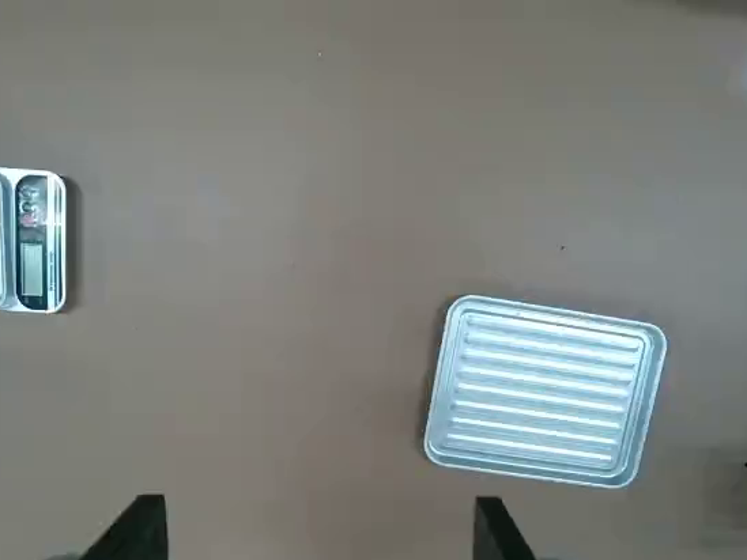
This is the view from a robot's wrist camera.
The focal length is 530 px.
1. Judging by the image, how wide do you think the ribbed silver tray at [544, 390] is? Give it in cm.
approximately 25.7 centimeters
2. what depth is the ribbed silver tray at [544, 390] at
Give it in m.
approximately 0.609 meters
